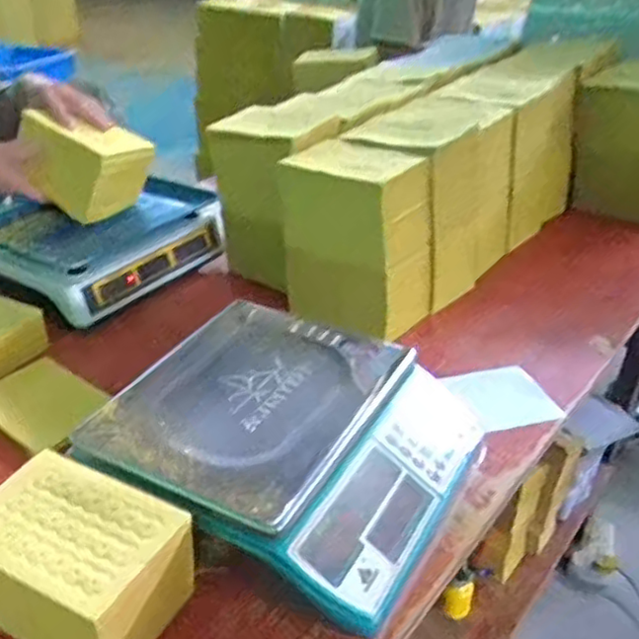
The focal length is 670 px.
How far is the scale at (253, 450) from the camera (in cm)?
66.6
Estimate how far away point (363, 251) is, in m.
0.860
